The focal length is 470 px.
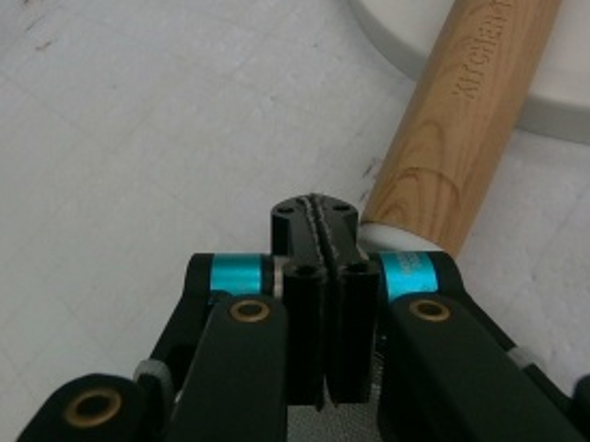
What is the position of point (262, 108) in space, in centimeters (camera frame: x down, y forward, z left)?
(-3.8, 15.8, 1.1)

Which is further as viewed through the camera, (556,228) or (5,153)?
(5,153)

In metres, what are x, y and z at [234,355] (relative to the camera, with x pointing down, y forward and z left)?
(0.017, 0.060, 0.008)

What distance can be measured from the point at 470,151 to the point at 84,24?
20.0cm

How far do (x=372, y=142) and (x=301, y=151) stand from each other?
2.2cm

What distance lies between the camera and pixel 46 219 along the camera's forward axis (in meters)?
0.16

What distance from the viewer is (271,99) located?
0.16m

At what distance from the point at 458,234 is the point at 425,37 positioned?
61 millimetres

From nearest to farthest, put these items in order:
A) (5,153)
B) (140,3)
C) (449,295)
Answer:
(449,295)
(5,153)
(140,3)

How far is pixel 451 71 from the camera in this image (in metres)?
0.11

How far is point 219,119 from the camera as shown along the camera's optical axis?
6.38 inches

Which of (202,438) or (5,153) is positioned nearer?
(202,438)

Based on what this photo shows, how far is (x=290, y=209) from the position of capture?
101 mm

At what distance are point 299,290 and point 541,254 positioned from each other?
64 mm

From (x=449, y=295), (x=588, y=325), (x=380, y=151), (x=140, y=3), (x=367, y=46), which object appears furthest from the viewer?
(x=140, y=3)

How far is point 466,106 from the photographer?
4.34 inches

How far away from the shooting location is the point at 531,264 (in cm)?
11.0

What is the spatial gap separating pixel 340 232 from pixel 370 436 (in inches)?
1.74

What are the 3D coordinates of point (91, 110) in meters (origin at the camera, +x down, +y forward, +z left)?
(-0.046, 0.187, 0.085)

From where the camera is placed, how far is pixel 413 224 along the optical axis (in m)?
0.11

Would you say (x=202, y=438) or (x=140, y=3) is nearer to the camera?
(x=202, y=438)

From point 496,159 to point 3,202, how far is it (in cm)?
17.5

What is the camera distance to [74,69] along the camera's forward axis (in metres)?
0.21
